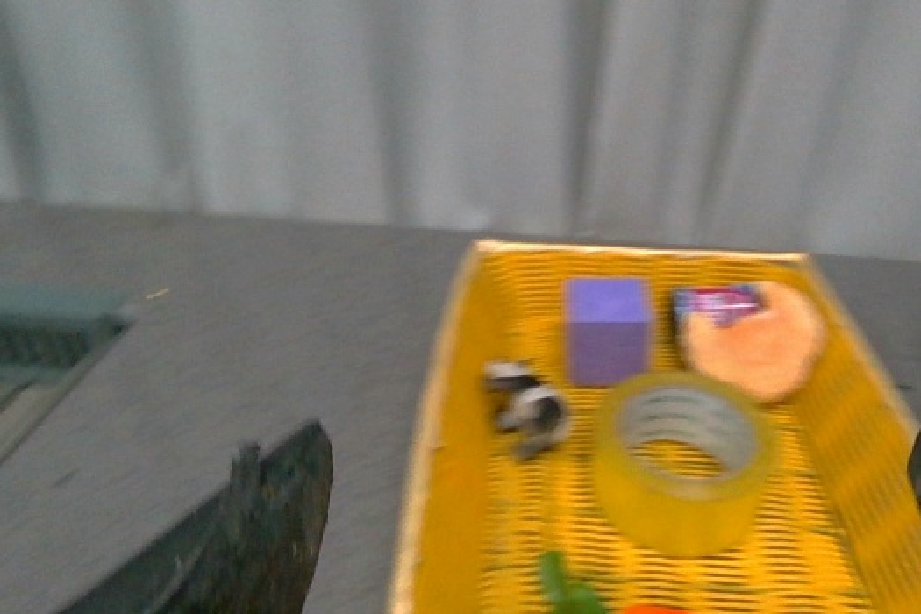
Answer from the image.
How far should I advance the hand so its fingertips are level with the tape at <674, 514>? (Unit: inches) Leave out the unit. 7.8
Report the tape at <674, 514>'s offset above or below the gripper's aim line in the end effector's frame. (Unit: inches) 8.9 down
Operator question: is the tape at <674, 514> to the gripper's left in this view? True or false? false
